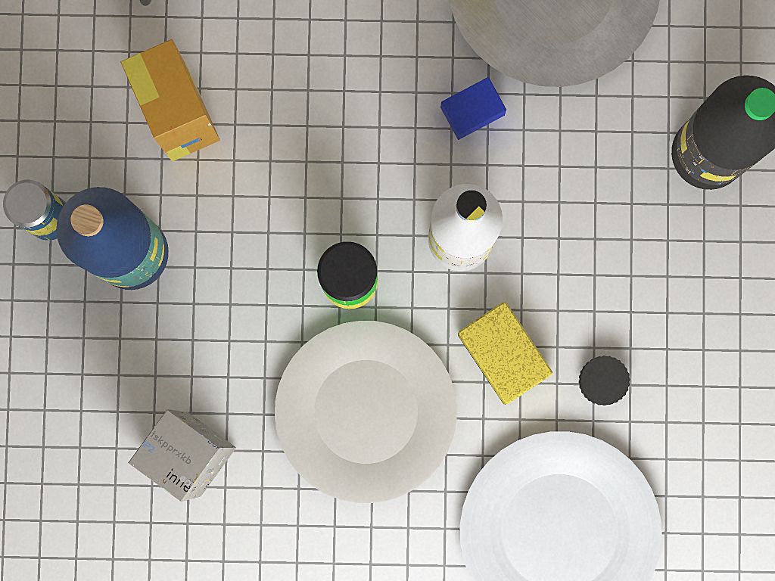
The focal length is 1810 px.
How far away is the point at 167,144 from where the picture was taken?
79.64 inches

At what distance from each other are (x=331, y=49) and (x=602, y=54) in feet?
1.040

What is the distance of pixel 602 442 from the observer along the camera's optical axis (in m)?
2.078

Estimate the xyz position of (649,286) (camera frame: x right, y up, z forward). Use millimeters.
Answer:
(305, 5, 2112)

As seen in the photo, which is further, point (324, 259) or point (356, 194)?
point (356, 194)

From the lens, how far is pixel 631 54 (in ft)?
6.955

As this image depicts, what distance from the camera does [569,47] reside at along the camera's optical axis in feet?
6.991

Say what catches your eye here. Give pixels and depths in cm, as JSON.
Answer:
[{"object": "bottle", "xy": [726, 133], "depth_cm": 187.2}]

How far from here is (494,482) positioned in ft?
6.826

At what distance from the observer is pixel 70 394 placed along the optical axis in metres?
2.104

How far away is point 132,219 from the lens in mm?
1875

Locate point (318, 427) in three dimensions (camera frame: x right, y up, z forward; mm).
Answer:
(-80, -159, 2096)

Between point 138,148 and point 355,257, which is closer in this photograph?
point 355,257

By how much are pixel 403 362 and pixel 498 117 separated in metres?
0.307

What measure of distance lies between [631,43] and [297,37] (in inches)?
15.42

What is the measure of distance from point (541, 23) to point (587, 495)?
555mm

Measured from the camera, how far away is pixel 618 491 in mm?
2083
